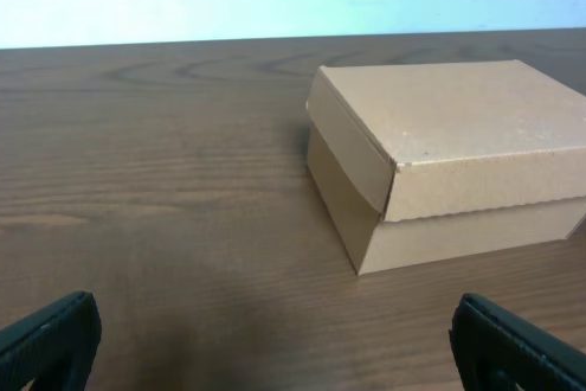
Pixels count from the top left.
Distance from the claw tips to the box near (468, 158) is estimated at 17 cm.
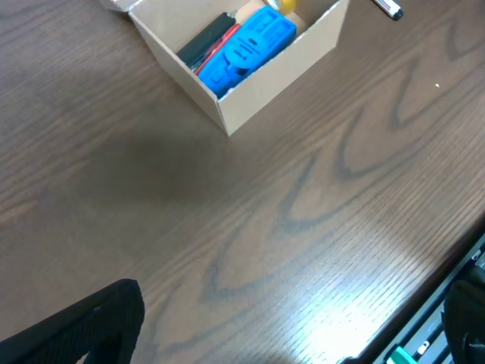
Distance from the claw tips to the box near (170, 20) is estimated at 38 cm.
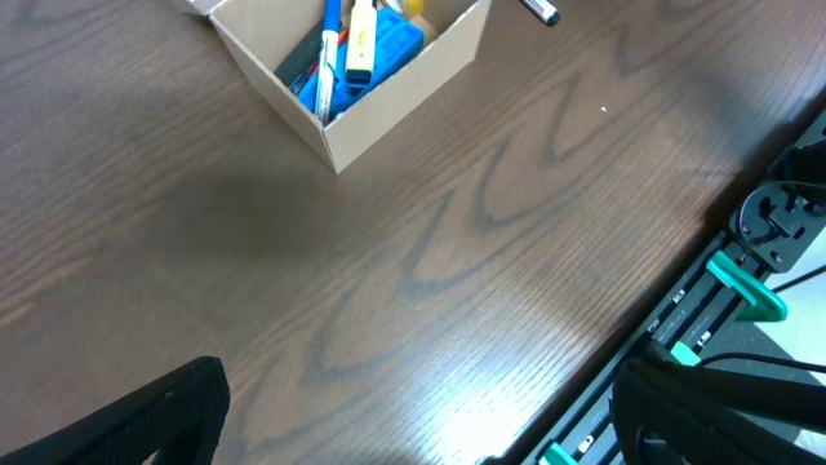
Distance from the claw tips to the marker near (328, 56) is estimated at 36 cm.
